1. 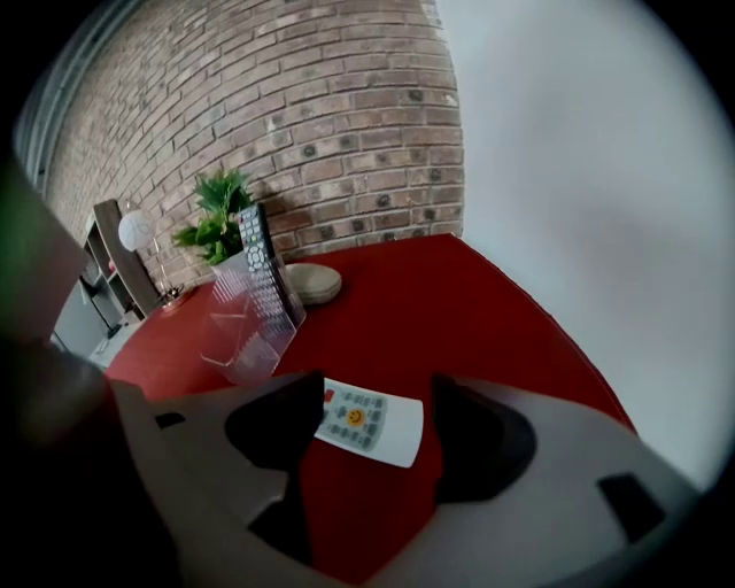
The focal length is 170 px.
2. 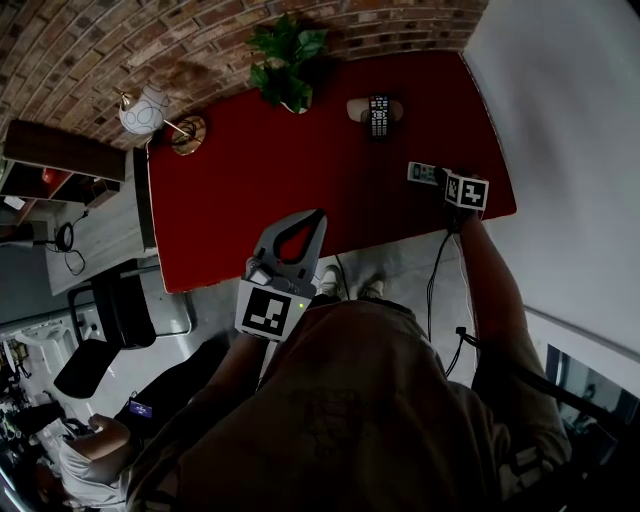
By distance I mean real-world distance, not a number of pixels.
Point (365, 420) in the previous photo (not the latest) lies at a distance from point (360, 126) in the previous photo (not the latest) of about 60 cm.
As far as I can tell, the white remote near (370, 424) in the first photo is 12 cm from the camera.
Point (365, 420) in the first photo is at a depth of 12 cm.
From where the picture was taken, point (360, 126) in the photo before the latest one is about 36 cm away.
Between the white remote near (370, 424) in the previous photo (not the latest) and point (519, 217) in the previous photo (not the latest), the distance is 45 cm.
